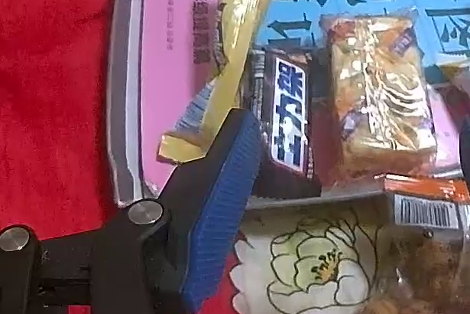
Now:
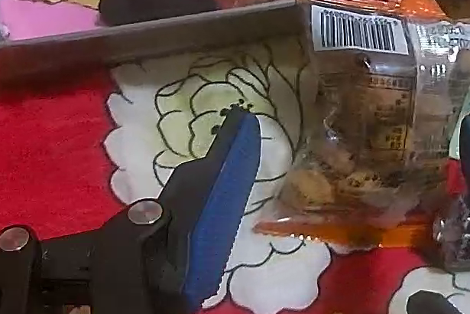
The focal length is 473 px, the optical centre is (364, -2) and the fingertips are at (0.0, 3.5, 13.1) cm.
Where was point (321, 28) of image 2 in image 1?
[400, 211]
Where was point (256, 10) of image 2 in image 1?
[355, 197]
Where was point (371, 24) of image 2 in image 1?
[434, 208]
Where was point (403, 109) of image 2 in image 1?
[452, 264]
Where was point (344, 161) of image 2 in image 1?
[408, 297]
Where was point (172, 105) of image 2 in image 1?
[282, 250]
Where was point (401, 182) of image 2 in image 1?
[446, 310]
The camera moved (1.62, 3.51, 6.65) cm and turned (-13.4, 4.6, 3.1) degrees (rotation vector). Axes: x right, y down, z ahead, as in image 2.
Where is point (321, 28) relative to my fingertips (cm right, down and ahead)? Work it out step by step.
In image 1: (400, 211)
Lens distortion: too large to triangulate
Depth: about 13.7 cm
Right of the camera = (x - centre x) * depth / focal length = (321 - 364) * 13.7 / 473 = -1.2 cm
Down from the camera = (y - centre y) * depth / focal length = (28 - (-2)) * 13.7 / 473 = 0.9 cm
From the fingertips = (right, down, depth) - fingertips = (-1.2, 0.9, 13.7) - (0.0, 3.5, 13.1) = (-1.2, -2.6, 0.6) cm
Is that point where the fingertips would close? no
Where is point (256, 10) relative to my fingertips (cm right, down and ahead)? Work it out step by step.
In image 1: (355, 197)
Lens distortion: noticeable, but triangulation still works here
Without the rotation = (355, 197) rotated by (13.4, -4.6, -3.1) degrees = (326, 78)
Parallax in x = 326 - 256 = 70 px
Pixels from centre = 326 - 364 = -38 px
Depth = (focal length * move right - pixels from centre * move ahead) / parallax = (473 * 1.62 - (-38) * 6.65) / 70 = (766.26 - (-252.7)) / 70 = 1018.96 / 70 = 14.6 cm
Right of the camera = (x - centre x) * depth / focal length = (256 - 364) * 14.6 / 473 = -3.3 cm
Down from the camera = (y - centre y) * depth / focal length = (10 - (-2)) * 14.6 / 473 = 0.4 cm
From the fingertips = (right, down, depth) - fingertips = (-3.3, 0.4, 14.6) - (0.0, 3.5, 13.1) = (-3.3, -3.1, 1.5) cm
Is that point where the fingertips would close? no
